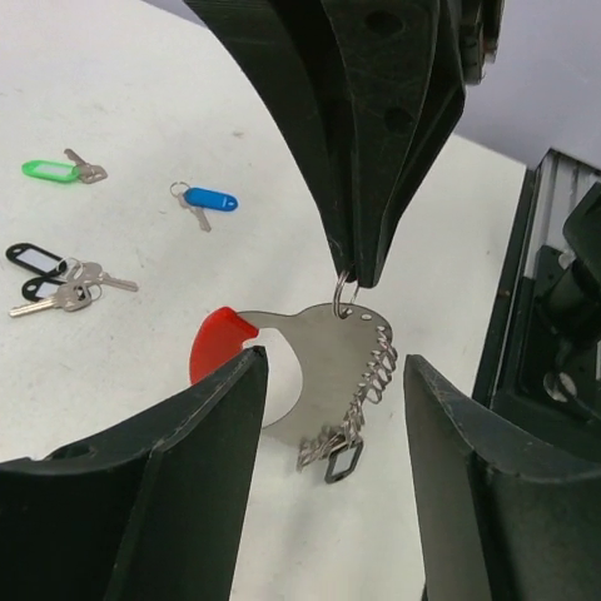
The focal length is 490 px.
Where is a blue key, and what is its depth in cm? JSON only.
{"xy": [208, 199], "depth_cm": 46.2}
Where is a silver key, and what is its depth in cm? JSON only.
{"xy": [71, 297], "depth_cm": 36.9}
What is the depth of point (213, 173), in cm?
49.1
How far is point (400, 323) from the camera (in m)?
0.433
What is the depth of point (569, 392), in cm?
41.3
